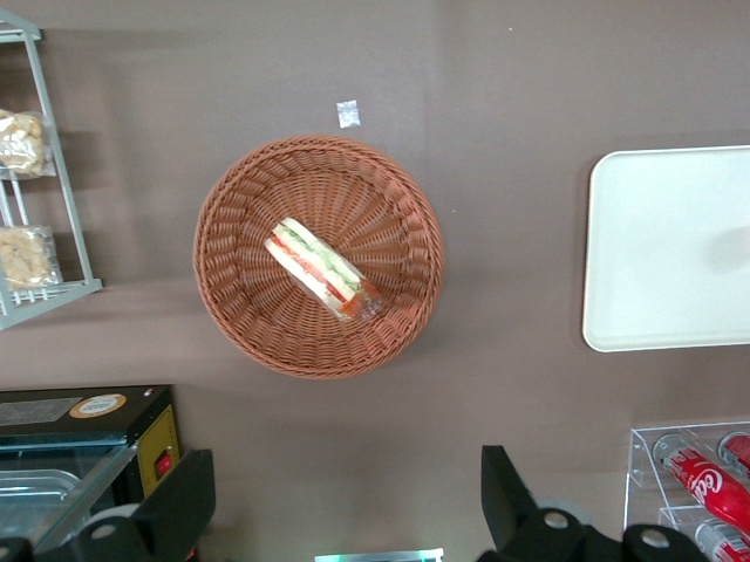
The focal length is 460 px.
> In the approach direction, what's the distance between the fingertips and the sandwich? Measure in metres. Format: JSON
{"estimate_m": 0.324}
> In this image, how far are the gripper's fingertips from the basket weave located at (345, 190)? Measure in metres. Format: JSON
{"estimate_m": 0.437}
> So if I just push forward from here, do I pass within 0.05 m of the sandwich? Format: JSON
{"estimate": true}
